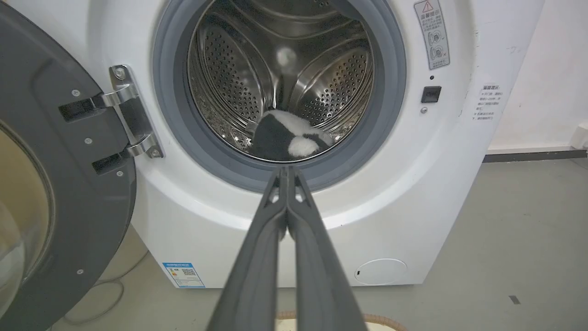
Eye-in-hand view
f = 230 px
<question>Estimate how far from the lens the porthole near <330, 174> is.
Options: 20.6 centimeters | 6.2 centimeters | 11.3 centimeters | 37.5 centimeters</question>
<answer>37.5 centimeters</answer>
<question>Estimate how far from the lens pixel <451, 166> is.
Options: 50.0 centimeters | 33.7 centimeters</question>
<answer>33.7 centimeters</answer>
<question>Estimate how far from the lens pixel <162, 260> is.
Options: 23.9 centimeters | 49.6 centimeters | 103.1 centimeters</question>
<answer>49.6 centimeters</answer>
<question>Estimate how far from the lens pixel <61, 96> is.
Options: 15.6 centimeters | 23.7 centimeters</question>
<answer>23.7 centimeters</answer>
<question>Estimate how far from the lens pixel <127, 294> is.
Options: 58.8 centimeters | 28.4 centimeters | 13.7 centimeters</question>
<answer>58.8 centimeters</answer>
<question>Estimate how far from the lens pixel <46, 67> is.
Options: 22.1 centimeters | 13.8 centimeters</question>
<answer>22.1 centimeters</answer>
